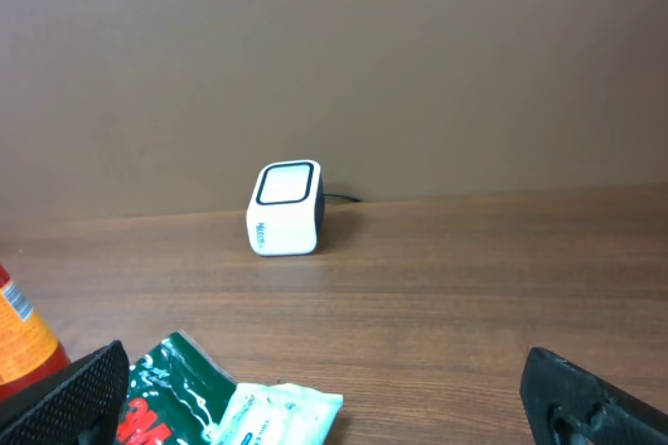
Euclidean distance, fingertips → the sauce bottle?
A) 16.0 centimeters B) 23.1 centimeters C) 33.4 centimeters
C
